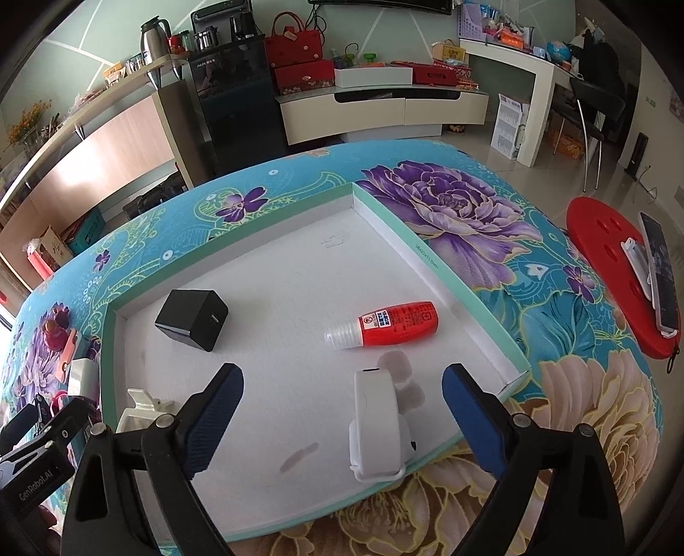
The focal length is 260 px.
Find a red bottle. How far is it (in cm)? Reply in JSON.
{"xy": [393, 325], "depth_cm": 16.4}
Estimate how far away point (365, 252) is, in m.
0.232
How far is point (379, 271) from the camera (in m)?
0.218
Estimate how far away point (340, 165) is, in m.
0.320
